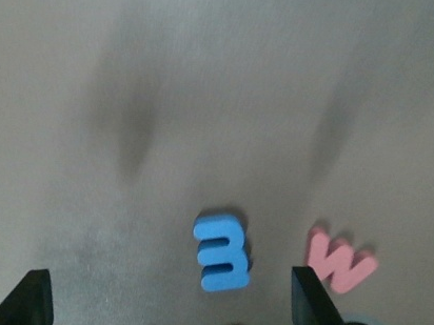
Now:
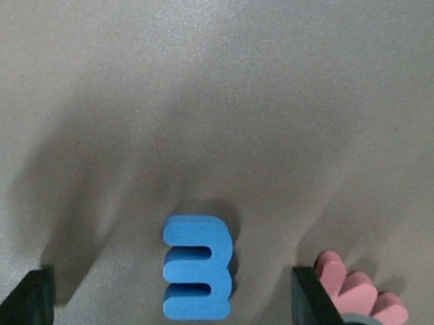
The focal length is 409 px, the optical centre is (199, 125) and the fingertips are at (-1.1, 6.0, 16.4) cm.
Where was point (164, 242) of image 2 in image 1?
[195, 238]
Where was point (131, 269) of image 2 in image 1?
[175, 260]
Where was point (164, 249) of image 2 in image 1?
[196, 243]
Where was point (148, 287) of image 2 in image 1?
[188, 271]
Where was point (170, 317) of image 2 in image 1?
[207, 290]
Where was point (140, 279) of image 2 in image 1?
[182, 266]
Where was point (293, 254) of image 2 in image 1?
[290, 234]
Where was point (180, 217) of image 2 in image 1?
[204, 218]
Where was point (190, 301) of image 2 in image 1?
[219, 276]
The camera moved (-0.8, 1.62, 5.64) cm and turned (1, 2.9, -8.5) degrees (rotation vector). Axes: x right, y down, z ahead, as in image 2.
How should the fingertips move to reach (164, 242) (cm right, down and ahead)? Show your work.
In image 1: (195, 238)
Lens distortion: small
With the camera's turn undone = (195, 238) rotated by (-1, -2.9, 8.5) degrees = (157, 243)
Shift in x = 157 − 164 = -7 px, too small to triangulate
Depth ≈ 14.7 cm
Right of the camera = (x − centre x) × depth / focal length = (164 − 199) × 14.7 / 409 = -1.3 cm
Down from the camera = (y − centre y) × depth / focal length = (242 − 125) × 14.7 / 409 = 4.2 cm
Offset = (right, down, depth) − fingertips = (-1.3, 4.2, 14.7) − (-1.1, 6.0, 16.4) = (-0.2, -1.8, -1.7) cm
Between the fingers? no
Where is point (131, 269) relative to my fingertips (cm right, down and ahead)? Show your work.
In image 1: (175, 260)
Lens distortion: small
With the camera's turn undone = (175, 260) rotated by (-1, -2.9, 8.5) degrees = (134, 262)
Shift in y = 262 − 269 = -7 px, too small to triangulate
Depth ≈ 14.9 cm
Right of the camera = (x − centre x) × depth / focal length = (131 − 199) × 14.9 / 409 = -2.5 cm
Down from the camera = (y − centre y) × depth / focal length = (269 − 125) × 14.9 / 409 = 5.2 cm
Offset = (right, down, depth) − fingertips = (-2.5, 5.2, 14.9) − (-1.1, 6.0, 16.4) = (-1.4, -0.8, -1.5) cm
Between the fingers? yes
